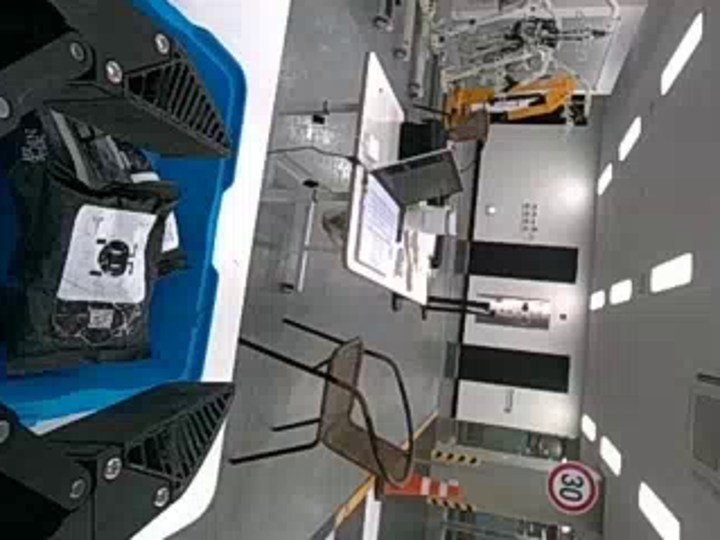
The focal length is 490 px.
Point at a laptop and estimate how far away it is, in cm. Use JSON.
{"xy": [418, 179], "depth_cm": 143.4}
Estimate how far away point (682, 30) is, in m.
5.601
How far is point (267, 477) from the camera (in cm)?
244.7
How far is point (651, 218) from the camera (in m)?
6.020
